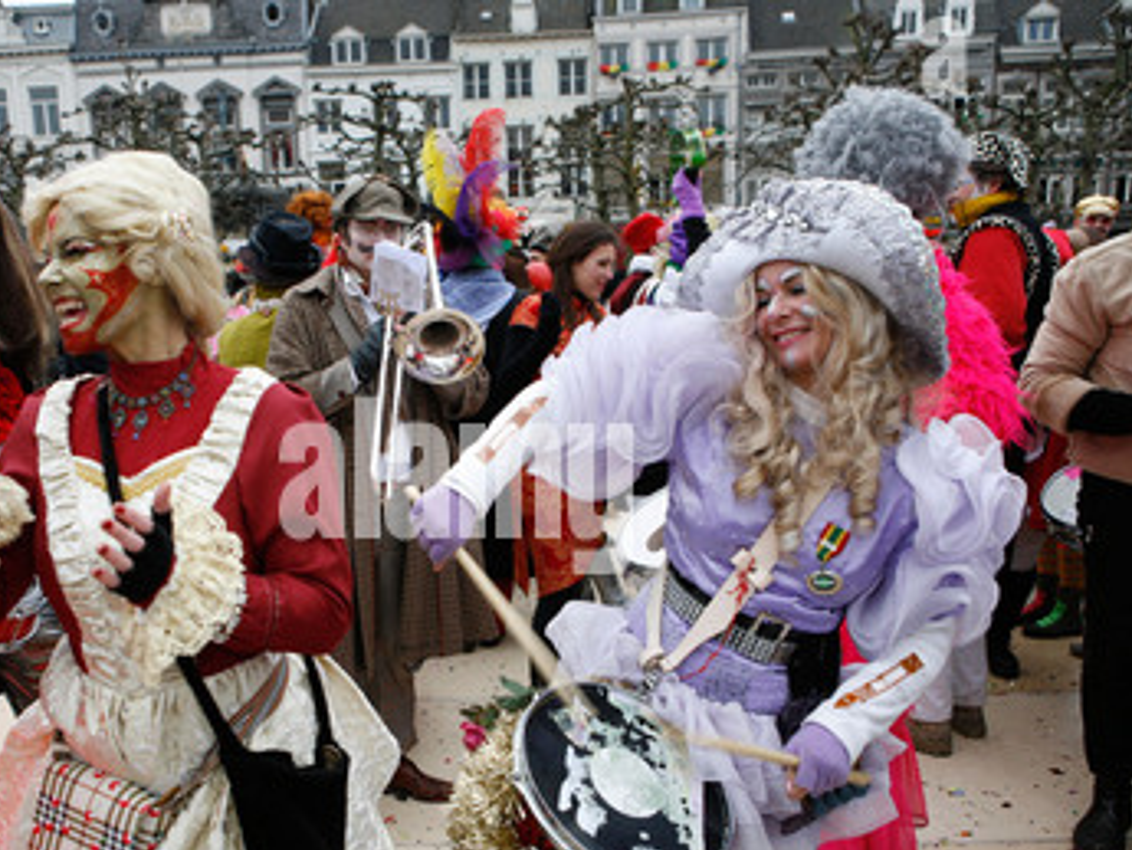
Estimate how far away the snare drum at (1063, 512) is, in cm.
388.9
